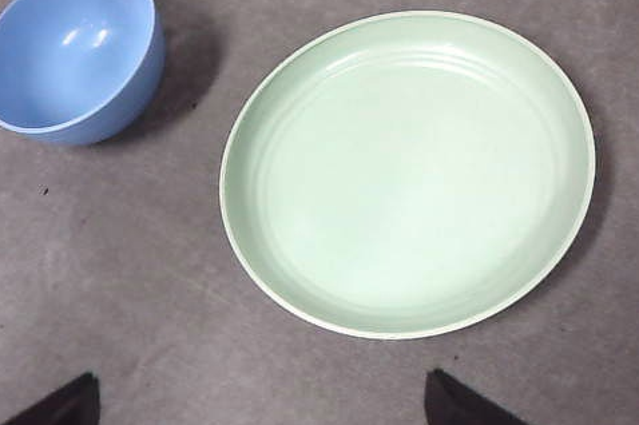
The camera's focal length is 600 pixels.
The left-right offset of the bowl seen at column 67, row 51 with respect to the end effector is 0.148 meters to the left.
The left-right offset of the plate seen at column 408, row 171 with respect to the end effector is 0.086 meters to the right.
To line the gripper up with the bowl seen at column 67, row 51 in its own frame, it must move 0.044 meters up.
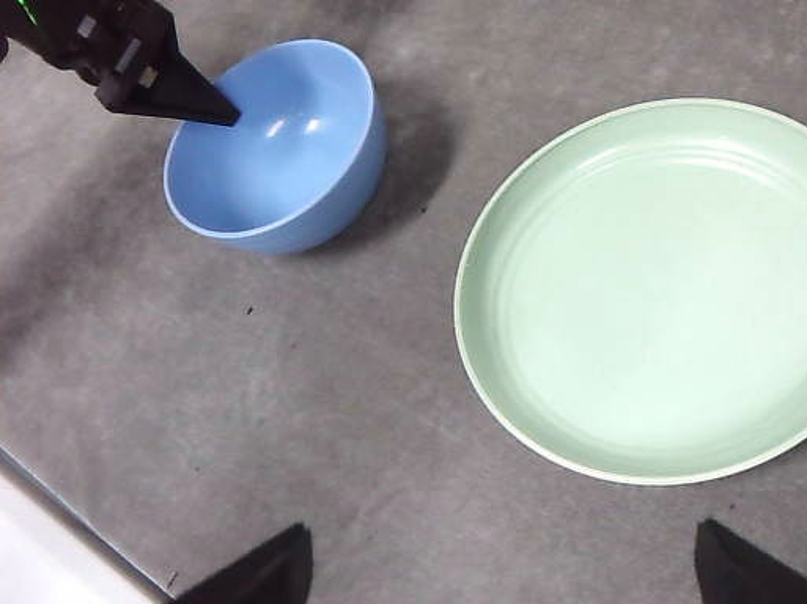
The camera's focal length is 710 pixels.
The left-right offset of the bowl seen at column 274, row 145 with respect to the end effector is 0.147 meters to the left.
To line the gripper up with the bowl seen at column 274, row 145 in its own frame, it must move 0.044 meters up.
